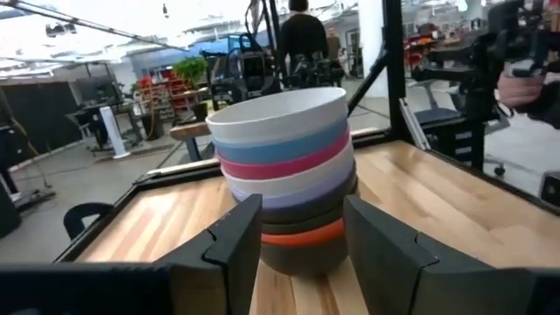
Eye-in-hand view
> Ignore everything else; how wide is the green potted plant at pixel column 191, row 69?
To fit around the green potted plant at pixel column 191, row 69, the fingers should spread 7.9 inches.
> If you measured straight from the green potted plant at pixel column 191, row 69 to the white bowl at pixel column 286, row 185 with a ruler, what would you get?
The estimated distance from the white bowl at pixel column 286, row 185 to the green potted plant at pixel column 191, row 69 is 76.8 inches.
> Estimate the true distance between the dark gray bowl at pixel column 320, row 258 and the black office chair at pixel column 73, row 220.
Straight-line distance, the dark gray bowl at pixel column 320, row 258 to the black office chair at pixel column 73, row 220: 22.4 inches.
